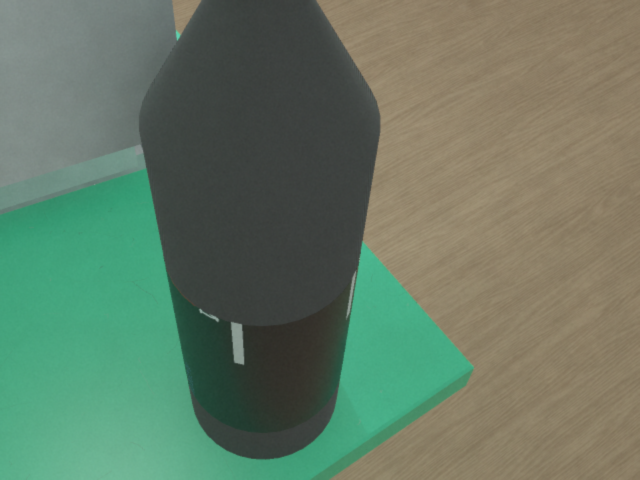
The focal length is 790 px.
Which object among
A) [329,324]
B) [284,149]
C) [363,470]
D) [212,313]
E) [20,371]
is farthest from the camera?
[363,470]

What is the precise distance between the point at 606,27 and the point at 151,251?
1.718 m

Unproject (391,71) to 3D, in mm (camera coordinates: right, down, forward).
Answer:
(164, -387, 1812)

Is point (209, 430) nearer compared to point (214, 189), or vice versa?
point (214, 189)

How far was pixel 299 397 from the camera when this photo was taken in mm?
393

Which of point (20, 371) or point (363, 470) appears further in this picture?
point (363, 470)

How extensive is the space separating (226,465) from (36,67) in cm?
25.6

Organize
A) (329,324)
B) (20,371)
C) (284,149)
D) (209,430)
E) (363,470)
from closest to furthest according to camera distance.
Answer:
1. (284,149)
2. (329,324)
3. (209,430)
4. (20,371)
5. (363,470)

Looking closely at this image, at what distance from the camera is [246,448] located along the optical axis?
0.440 m

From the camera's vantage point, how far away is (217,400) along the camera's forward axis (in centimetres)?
40.0

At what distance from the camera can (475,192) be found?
1614 millimetres

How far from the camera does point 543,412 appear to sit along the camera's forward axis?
4.389 feet

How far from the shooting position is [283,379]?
37.0 cm

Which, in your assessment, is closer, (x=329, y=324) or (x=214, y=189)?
(x=214, y=189)

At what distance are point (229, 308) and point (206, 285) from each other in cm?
1.5

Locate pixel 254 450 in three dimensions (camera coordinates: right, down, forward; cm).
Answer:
(-3.7, 11.7, 44.0)

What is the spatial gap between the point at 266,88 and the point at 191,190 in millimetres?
45

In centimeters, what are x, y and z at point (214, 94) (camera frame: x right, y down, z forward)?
(-3.3, -4.6, 24.8)

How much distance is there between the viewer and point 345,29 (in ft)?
6.200

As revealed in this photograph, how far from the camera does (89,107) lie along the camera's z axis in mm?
309

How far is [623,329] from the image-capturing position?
144.1 centimetres

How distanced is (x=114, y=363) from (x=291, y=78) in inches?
11.49

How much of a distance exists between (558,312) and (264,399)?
46.06 inches
